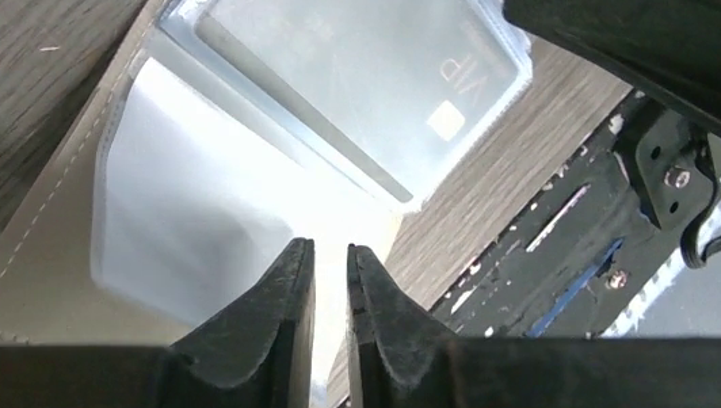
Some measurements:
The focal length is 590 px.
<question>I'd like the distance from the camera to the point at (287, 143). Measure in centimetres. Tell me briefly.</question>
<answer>The z-distance from the camera to the point at (287, 143) is 15.5 cm.</answer>
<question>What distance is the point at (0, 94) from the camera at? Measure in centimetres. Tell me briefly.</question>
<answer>In camera coordinates, the point at (0, 94) has a depth of 12.4 cm.</answer>
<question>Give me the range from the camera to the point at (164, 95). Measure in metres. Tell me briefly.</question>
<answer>In camera coordinates, the point at (164, 95) has a depth of 0.136 m.</answer>
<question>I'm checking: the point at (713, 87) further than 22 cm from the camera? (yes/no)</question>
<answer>no</answer>
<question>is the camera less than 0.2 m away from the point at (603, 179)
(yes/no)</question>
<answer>no</answer>
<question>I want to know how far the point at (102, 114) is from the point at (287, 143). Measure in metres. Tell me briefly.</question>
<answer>The straight-line distance between the point at (102, 114) and the point at (287, 143) is 0.046 m.</answer>
